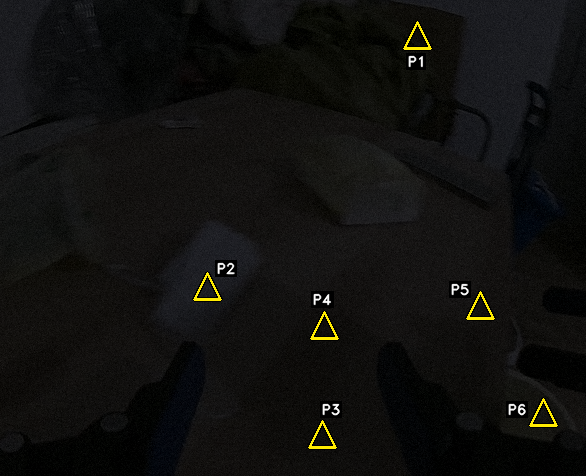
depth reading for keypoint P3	174 millimeters.
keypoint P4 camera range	242 millimeters.
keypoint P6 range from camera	355 millimeters.
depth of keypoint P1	1636 millimeters.
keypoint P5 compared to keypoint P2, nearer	Keypoint P2.
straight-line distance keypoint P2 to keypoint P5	223 millimeters.
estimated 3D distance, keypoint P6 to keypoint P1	1845 millimeters.
